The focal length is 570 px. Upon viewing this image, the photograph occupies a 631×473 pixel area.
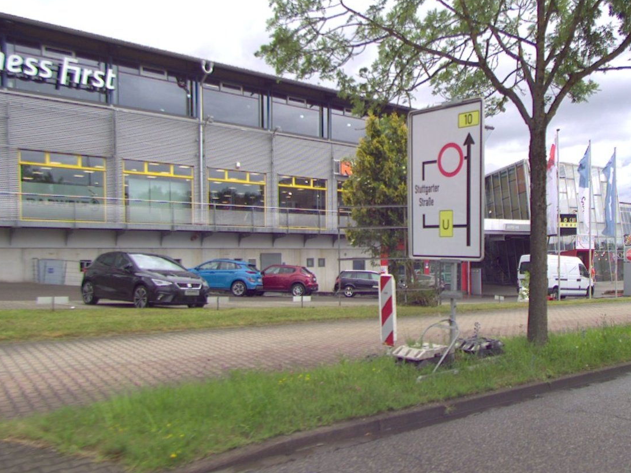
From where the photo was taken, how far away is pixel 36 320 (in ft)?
35.6

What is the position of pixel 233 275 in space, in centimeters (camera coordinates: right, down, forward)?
(-356, 167, 2552)

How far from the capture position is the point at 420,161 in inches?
314

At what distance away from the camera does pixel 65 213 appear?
24.3m

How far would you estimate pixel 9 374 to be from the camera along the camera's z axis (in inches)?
287

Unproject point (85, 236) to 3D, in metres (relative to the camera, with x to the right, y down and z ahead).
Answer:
(-10.02, 0.06, 26.22)

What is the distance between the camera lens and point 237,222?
94.5ft

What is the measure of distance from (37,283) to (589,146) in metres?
23.8

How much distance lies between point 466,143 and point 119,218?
22430 millimetres

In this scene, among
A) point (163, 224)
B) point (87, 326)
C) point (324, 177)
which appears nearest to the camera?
point (87, 326)

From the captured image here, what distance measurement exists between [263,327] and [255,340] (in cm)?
190

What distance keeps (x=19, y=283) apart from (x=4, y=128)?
6.15 m

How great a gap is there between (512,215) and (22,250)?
124 feet

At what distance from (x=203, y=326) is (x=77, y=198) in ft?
55.5

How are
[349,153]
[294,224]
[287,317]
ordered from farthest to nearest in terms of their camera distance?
[294,224]
[349,153]
[287,317]

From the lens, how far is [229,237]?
99.1ft

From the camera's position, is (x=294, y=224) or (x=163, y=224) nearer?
(x=163, y=224)

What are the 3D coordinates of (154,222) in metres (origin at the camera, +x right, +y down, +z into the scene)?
(-7.57, -0.63, 28.19)

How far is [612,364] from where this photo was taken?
8.25 meters

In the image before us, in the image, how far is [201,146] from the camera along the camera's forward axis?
2938 cm

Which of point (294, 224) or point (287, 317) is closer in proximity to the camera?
point (287, 317)

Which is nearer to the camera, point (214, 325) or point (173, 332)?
point (173, 332)

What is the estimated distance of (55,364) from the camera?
7916mm
